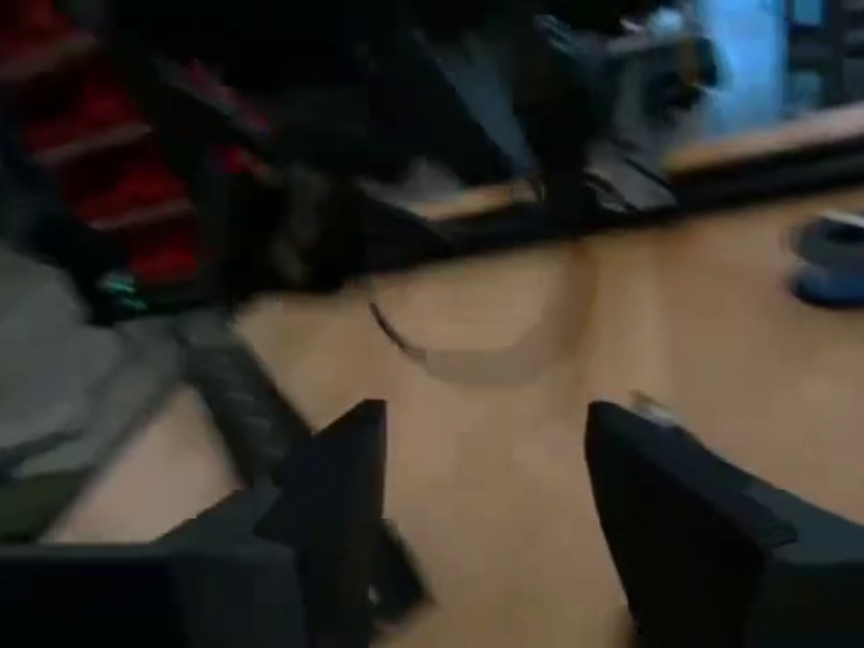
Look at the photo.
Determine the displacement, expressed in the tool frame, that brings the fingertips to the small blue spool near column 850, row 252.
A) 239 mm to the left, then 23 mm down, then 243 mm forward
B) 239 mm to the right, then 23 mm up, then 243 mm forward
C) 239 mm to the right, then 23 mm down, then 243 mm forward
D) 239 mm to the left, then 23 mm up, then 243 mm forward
C
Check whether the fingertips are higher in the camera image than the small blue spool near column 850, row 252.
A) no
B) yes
A
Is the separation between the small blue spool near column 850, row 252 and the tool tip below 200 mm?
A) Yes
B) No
B
